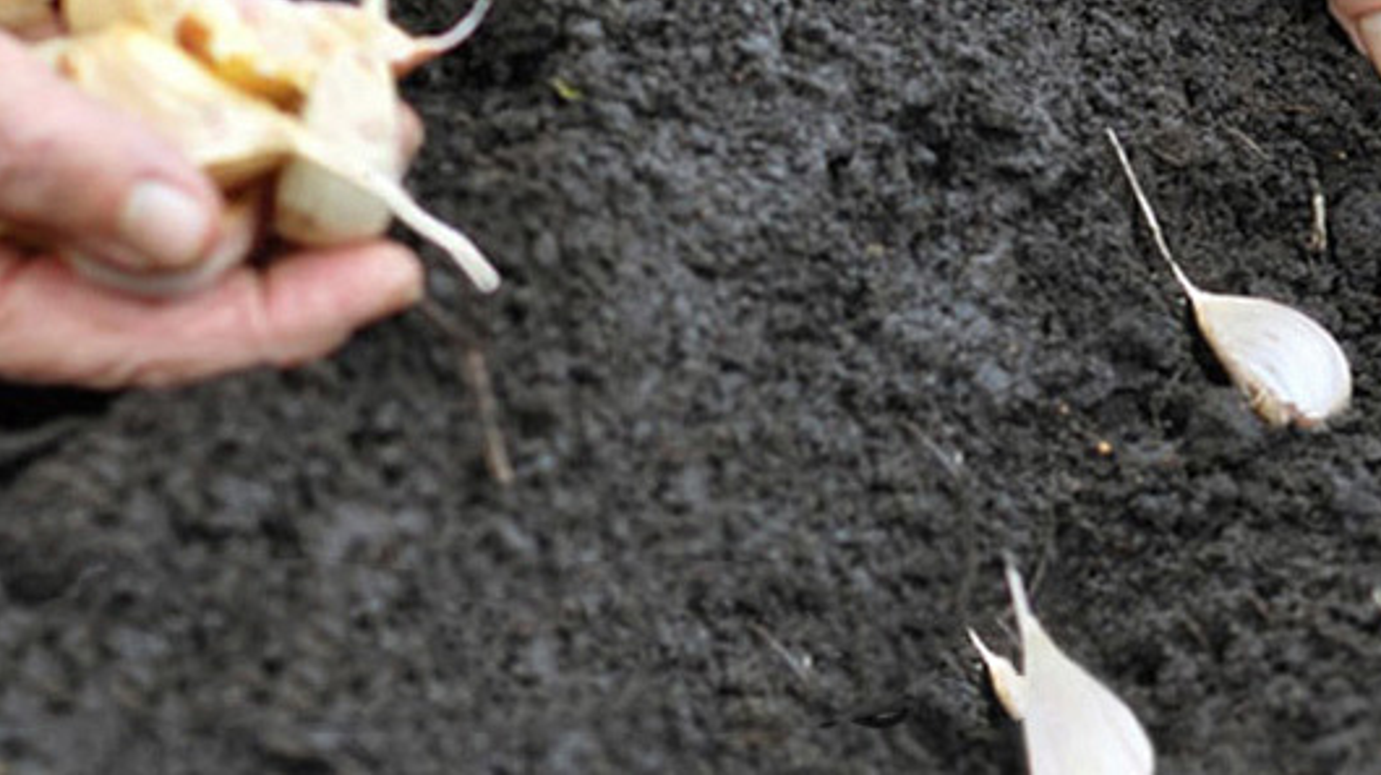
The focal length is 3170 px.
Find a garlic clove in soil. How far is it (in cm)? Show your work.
Position in the image: (1259, 340)
Edges: (1108, 131), (1332, 416)
Size in pixels = √((1332 - 1108)² + (416 - 131)²) = 362 px
True size ≈ 6.0 cm
Depth = focal length × true size / size in pixels = 3170 × 6.0 / 362 = 52.5 cm
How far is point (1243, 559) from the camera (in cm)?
50.4
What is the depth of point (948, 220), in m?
0.519
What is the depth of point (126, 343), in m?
0.448
